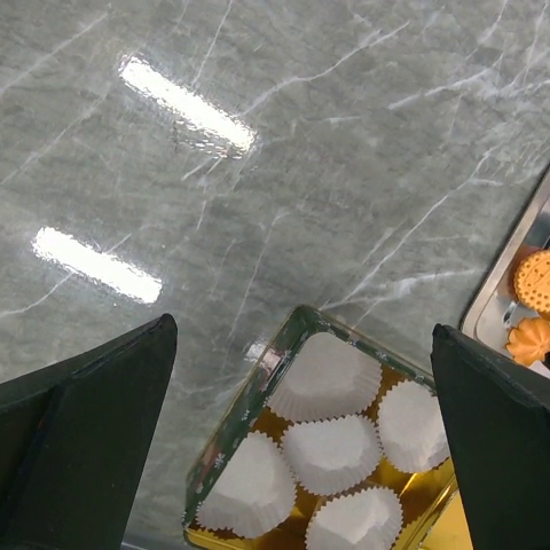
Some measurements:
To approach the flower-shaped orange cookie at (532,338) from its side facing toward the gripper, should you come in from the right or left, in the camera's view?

left

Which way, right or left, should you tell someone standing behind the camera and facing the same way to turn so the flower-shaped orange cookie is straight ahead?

right

